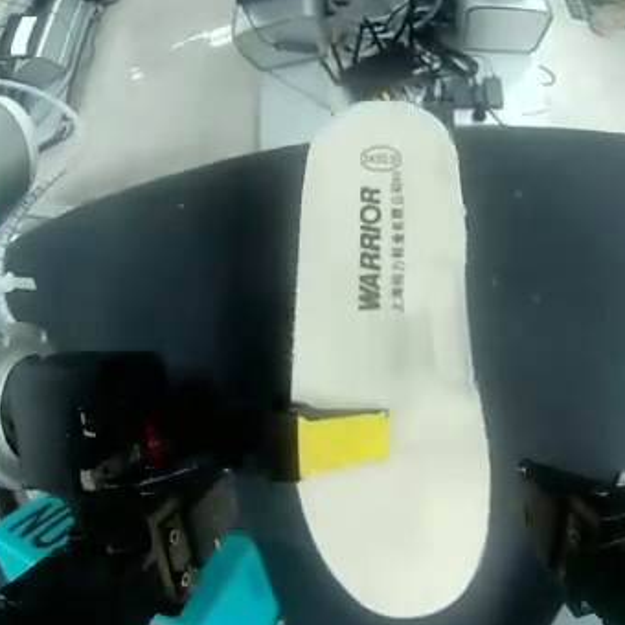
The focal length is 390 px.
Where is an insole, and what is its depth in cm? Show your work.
Pixel: (388, 340)
Edges: (293, 365), (469, 354)
Size in pixels = √((469 − 293)² + (365 − 354)²) = 176 px
Real size ≈ 7.1 cm
Distance = focal length × real size ÷ size in pixels = 390 × 7.1 ÷ 176 = 15.7 cm
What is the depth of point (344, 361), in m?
0.155
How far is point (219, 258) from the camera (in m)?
0.332
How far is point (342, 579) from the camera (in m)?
0.159
